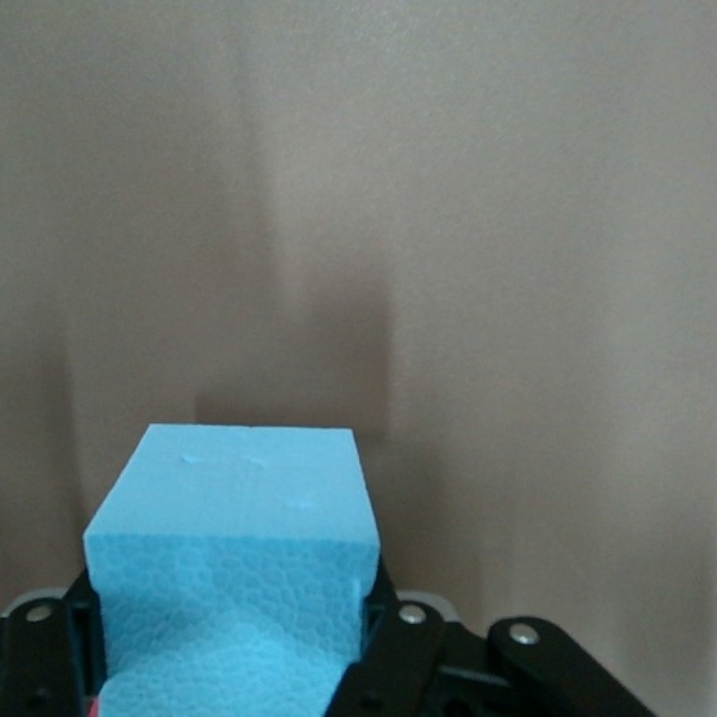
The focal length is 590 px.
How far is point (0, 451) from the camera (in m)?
0.19
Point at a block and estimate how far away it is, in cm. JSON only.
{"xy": [231, 545], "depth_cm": 11.4}
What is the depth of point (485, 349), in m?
0.18
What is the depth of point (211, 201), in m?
0.17
